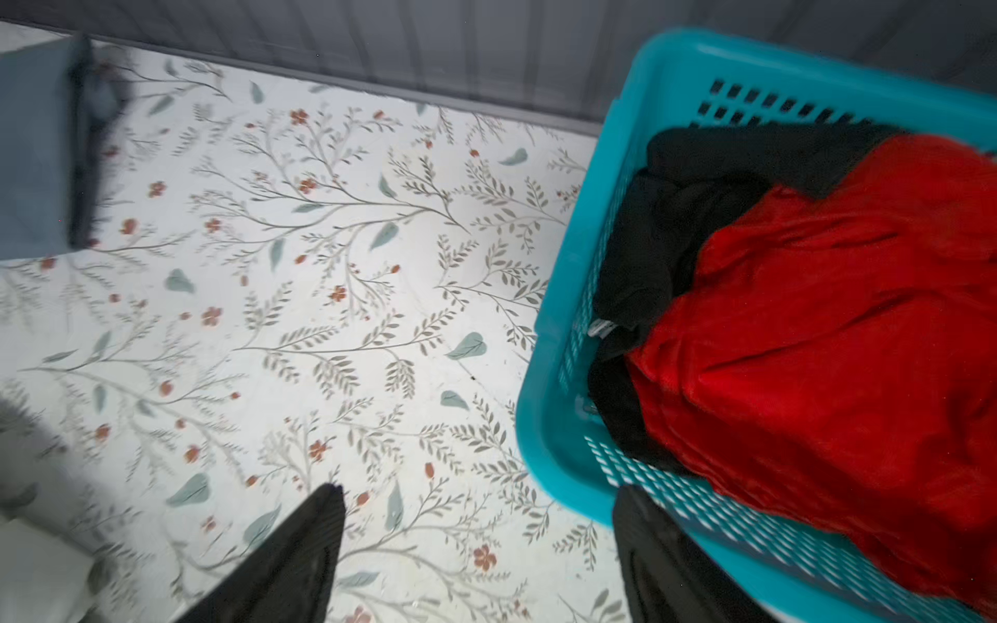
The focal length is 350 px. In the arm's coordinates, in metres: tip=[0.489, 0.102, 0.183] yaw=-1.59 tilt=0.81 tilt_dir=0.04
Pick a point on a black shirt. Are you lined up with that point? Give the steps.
Black shirt: at (669, 231)
Going straight down, the gripper lands at: (490, 461)
Error right in the picture ≈ 0.121 m
Error up in the picture ≈ 0.135 m
Picture right, in the arm's axes = (cos(yaw), sin(yaw)) = (cos(-1.59), sin(-1.59)) = (-0.019, -1.000)
Picture up, in the arm's axes = (-sin(yaw), cos(yaw)) = (1.000, -0.019)
Move = error right * picture right + error up * picture up = 0.121 * (-0.019, -1.000) + 0.135 * (1.000, -0.019) = (0.133, -0.124) m
Target = tip + move = (0.489, 0.102) + (0.133, -0.124) = (0.622, -0.022) m
Length of the move = sqrt(0.133^2 + (-0.124)^2) = 0.182 m
Lined up (within 0.02 m)? 0.182 >= 0.02, so no
